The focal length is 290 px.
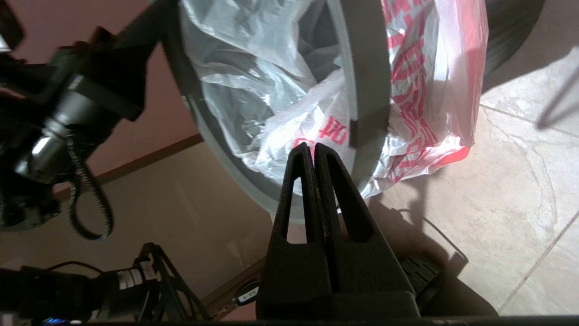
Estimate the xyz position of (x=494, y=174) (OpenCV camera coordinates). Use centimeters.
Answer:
(26.5, 1.2, 37.8)

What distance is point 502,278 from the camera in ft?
1.428

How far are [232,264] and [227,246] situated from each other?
0.315 feet

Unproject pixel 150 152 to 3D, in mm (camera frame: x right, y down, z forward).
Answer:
(-297, -27, 624)

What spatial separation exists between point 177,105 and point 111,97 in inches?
15.98

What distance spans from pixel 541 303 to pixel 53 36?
809 mm

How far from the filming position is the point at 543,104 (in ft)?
0.996

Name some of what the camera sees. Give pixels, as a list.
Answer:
- hoop [366, 68]

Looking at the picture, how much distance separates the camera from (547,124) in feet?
1.015

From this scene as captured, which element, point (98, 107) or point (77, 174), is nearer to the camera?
point (98, 107)

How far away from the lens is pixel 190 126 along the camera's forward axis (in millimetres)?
661

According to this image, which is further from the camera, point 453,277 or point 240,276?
point 240,276

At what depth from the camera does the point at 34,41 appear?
0.436 m

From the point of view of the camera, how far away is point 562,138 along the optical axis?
0.995 feet

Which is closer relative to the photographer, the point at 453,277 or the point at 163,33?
the point at 163,33

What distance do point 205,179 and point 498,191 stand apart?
0.774 metres

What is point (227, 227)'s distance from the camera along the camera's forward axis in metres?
1.050

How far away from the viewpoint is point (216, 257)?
42.11 inches
